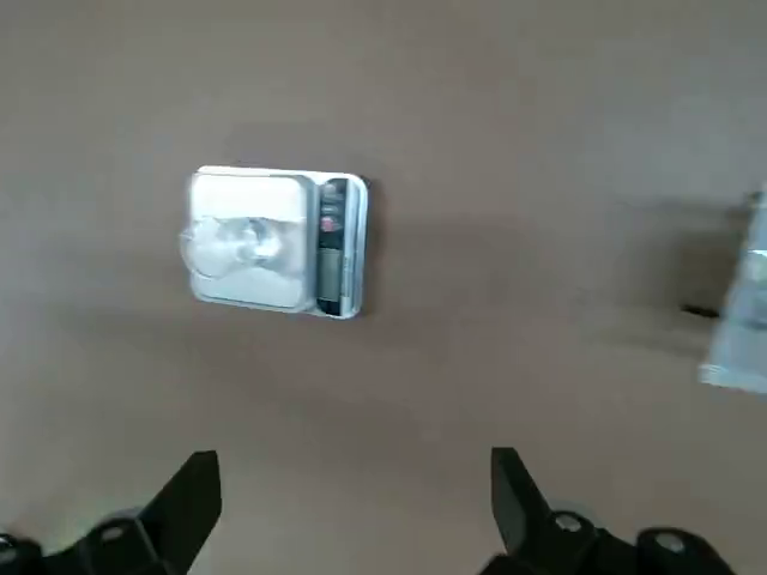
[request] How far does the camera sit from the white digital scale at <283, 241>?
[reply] ~18.5 inches
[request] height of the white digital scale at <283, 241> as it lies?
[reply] ~1.5 inches
